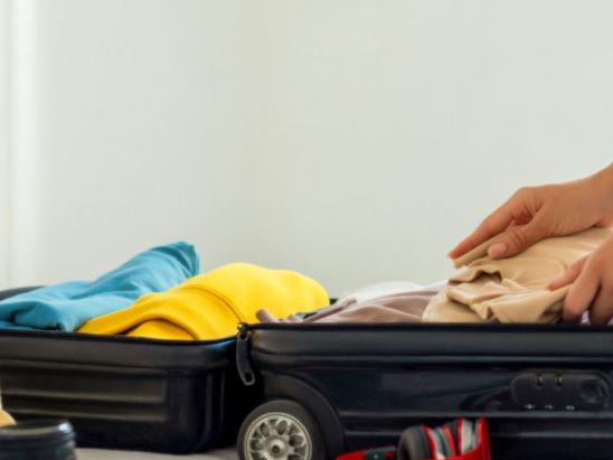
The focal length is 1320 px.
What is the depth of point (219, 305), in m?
1.322
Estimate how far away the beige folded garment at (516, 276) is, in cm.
123.4
